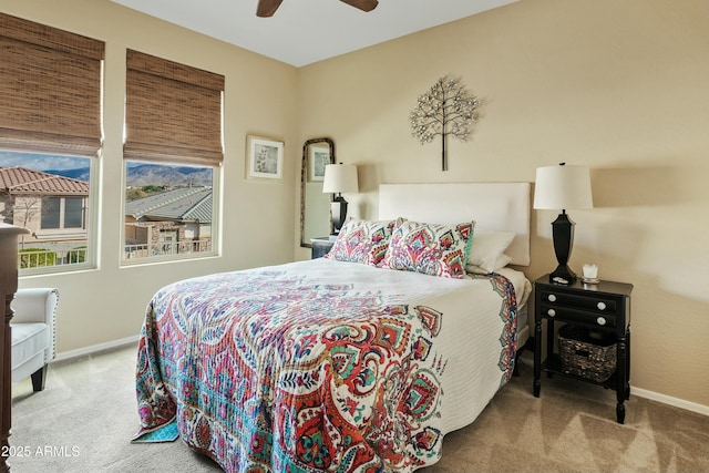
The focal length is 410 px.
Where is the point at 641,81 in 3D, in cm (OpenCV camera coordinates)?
(184, -99, 260)

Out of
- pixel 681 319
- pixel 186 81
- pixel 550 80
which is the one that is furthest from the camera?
pixel 186 81

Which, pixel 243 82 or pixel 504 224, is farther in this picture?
pixel 243 82

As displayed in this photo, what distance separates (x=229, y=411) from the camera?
1699 mm

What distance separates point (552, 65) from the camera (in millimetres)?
2938

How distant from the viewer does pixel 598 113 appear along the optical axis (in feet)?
9.04

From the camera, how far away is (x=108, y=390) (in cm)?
256

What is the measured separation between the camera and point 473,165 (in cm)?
333

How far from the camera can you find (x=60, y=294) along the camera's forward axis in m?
3.04

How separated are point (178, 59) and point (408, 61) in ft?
6.75

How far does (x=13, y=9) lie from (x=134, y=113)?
3.09 feet

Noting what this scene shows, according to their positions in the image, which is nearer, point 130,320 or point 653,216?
point 653,216

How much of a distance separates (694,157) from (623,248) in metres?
0.66

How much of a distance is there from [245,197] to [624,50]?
134 inches

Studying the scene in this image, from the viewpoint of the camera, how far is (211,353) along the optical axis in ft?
5.86

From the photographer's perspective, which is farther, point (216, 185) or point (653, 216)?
point (216, 185)

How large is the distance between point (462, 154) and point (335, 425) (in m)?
2.61

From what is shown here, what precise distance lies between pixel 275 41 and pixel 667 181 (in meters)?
3.42

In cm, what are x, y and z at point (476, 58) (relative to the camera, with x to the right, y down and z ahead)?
(99, -144, 329)

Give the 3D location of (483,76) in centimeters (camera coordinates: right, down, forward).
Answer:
(103, -128, 326)

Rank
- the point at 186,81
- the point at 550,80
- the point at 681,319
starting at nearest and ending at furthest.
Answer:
the point at 681,319 → the point at 550,80 → the point at 186,81

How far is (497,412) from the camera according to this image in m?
2.35

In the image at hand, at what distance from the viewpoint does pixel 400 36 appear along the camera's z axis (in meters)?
3.75
